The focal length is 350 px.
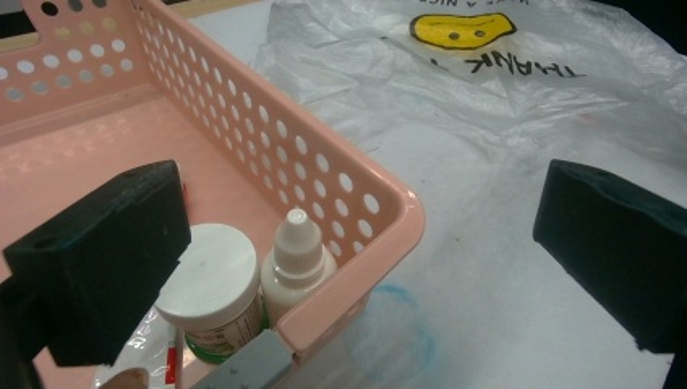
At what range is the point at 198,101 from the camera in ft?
0.763

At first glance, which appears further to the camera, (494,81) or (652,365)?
(494,81)

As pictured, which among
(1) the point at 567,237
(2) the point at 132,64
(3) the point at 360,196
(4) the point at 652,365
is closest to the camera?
(1) the point at 567,237

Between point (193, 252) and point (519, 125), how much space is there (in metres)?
0.274

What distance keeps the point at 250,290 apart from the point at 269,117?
0.275 ft

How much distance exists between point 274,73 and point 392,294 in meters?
0.232

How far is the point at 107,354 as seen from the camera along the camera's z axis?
58 millimetres

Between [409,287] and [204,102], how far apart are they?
6.69 inches

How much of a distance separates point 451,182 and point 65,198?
0.247 meters

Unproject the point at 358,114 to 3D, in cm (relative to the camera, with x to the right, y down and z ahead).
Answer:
(1.4, -6.6, 29.0)

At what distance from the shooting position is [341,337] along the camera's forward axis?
0.168 m

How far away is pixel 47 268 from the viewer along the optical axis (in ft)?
0.165

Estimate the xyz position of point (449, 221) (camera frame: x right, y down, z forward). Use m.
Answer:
(0.068, 0.017, 0.222)

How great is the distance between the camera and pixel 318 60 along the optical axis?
342 mm

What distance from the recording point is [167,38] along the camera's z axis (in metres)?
0.224

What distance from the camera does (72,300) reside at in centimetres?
5.2

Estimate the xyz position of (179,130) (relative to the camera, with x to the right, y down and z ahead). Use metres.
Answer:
(-0.121, -0.047, 0.260)

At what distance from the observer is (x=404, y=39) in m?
0.378

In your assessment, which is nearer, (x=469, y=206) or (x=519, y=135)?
(x=469, y=206)

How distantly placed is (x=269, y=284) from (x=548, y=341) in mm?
145

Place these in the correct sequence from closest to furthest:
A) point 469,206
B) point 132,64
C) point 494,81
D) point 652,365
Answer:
1. point 652,365
2. point 469,206
3. point 132,64
4. point 494,81

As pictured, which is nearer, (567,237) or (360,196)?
(567,237)

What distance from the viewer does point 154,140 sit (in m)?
0.251
